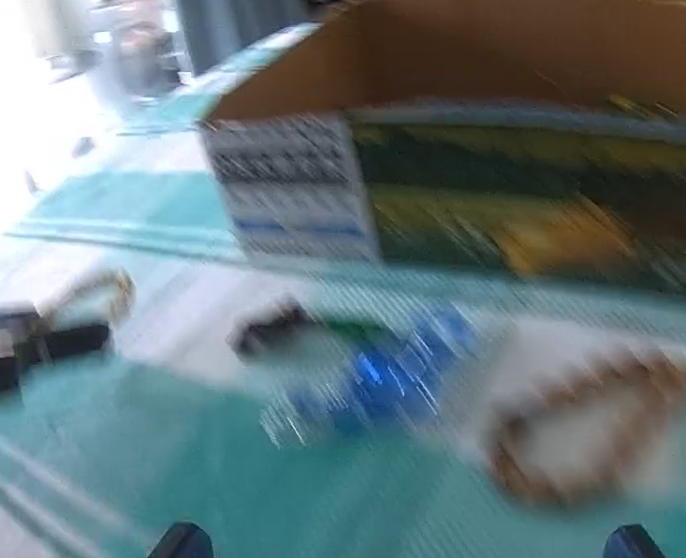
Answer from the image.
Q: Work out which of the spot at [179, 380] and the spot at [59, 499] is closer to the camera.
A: The spot at [59, 499]
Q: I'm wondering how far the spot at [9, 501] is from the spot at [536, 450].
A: 218 mm
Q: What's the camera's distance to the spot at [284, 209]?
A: 278 mm
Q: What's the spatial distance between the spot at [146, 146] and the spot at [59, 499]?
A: 382 mm
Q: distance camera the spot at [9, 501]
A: 208 mm
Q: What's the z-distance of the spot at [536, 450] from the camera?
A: 175 mm
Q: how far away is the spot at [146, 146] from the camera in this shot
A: 514 mm
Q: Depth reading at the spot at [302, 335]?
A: 249 mm
